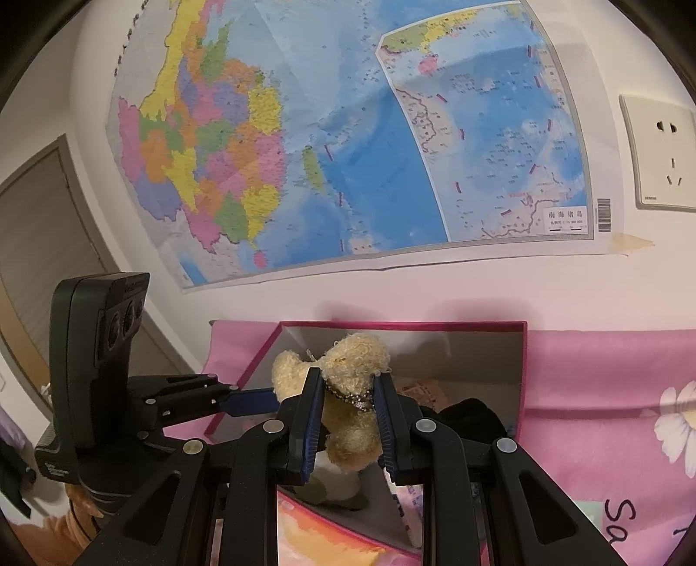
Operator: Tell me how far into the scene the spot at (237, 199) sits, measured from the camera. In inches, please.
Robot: 12.5 inches
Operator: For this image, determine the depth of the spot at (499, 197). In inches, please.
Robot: 6.7 inches
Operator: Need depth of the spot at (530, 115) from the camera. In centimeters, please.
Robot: 11.7 centimeters
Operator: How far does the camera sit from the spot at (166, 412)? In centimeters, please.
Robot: 13.4 centimeters
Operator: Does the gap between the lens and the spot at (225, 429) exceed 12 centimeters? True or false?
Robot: true
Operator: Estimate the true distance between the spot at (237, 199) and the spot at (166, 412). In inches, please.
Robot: 11.1 inches
